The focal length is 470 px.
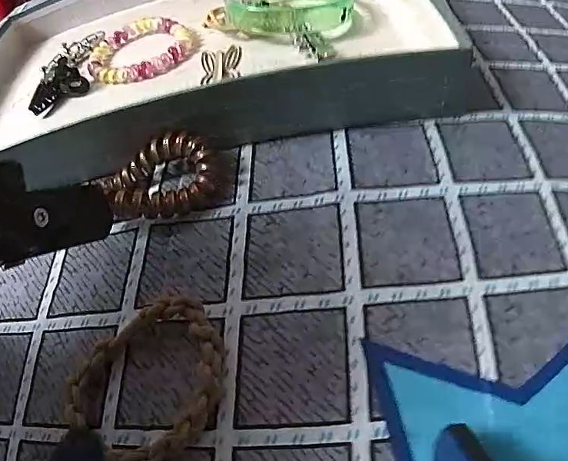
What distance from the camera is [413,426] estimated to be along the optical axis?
119mm

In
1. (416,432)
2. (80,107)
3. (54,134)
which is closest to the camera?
(416,432)

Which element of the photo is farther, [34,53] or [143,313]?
[34,53]

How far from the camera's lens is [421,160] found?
18.1 centimetres

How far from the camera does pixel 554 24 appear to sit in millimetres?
245

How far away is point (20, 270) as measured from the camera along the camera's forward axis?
182 millimetres

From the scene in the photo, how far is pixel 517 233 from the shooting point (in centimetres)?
15.3

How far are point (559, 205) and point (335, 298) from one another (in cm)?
9.5

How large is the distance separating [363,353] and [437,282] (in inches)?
1.36

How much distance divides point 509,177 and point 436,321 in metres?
0.07

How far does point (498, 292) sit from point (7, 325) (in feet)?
0.60

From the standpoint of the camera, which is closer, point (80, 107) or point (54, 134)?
point (54, 134)

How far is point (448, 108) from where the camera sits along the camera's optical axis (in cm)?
19.1

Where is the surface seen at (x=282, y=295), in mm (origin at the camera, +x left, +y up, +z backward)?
(0, -21, -153)

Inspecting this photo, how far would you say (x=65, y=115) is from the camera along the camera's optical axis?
0.799 ft

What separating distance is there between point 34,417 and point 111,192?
9.3 centimetres

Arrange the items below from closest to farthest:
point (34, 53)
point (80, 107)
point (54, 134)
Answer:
point (54, 134)
point (80, 107)
point (34, 53)

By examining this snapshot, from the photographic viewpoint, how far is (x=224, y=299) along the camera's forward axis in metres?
0.15

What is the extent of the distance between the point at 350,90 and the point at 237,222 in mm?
69

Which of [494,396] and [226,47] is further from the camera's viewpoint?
[226,47]

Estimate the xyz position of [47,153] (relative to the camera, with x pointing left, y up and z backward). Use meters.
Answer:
(0.103, 0.037, -0.189)

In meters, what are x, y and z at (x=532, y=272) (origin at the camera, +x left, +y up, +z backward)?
(-0.083, -0.011, -0.143)

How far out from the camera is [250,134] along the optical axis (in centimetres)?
19.6
